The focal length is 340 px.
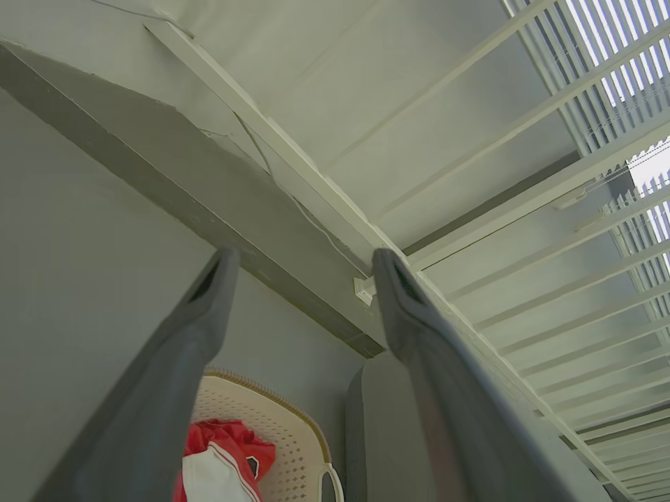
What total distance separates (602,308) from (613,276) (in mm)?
148

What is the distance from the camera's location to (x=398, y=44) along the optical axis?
842 mm

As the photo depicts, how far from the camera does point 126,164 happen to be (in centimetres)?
60.6

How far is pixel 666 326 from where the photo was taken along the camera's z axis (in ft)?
4.019

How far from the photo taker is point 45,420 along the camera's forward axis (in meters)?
0.361

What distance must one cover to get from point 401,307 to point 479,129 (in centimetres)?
105.0

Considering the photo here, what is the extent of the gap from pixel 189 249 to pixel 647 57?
1.053 m

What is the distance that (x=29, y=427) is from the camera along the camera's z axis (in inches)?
13.59

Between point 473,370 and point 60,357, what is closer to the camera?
point 473,370

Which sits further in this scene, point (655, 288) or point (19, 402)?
point (655, 288)

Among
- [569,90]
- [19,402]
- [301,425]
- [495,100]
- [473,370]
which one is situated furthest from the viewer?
[495,100]

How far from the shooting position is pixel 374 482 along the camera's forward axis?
0.602 meters

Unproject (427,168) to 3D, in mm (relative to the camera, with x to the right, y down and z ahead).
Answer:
(276, -252, 1067)

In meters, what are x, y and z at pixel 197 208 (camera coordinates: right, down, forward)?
(-0.286, -0.088, 0.679)

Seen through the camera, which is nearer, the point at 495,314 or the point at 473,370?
the point at 473,370

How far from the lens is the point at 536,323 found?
1.231 metres

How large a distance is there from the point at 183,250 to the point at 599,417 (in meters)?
1.891

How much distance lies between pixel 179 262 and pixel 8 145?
0.341m

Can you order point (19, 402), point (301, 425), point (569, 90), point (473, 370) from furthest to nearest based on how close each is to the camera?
1. point (569, 90)
2. point (301, 425)
3. point (19, 402)
4. point (473, 370)

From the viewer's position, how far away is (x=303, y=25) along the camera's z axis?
758mm

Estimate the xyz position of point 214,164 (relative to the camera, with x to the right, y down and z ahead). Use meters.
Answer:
(-0.290, -0.210, 0.787)

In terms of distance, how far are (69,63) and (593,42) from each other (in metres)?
1.046

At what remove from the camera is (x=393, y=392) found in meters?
0.692
